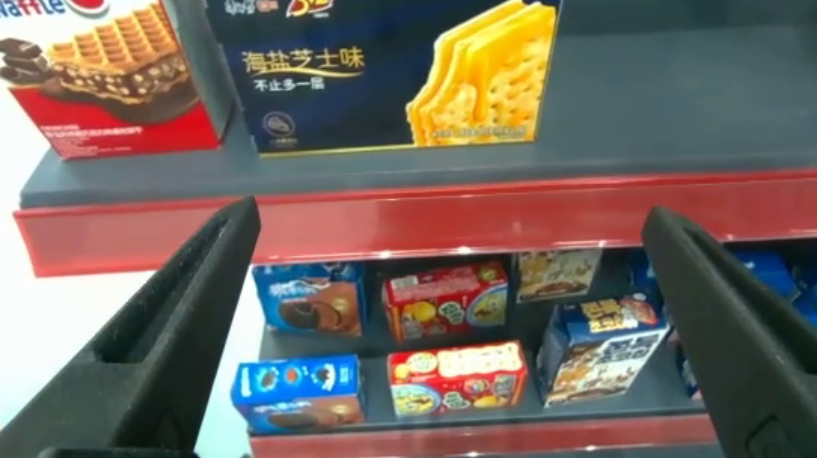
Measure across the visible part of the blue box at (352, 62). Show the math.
True size ≈ 15.5 cm
Opposite edges: (228, 62), (549, 62)
Size in the image = 549 - 228 = 321 px
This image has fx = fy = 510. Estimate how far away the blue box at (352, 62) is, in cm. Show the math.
Distance = focal length * true size / size in the image = 510 * 15.5 / 321 = 24.6 cm
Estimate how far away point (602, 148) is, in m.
0.283
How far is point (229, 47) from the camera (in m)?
0.233
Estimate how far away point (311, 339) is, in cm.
67.5
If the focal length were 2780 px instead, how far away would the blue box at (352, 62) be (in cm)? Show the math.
Distance = focal length * true size / size in the image = 2780 * 15.5 / 321 = 134.2 cm
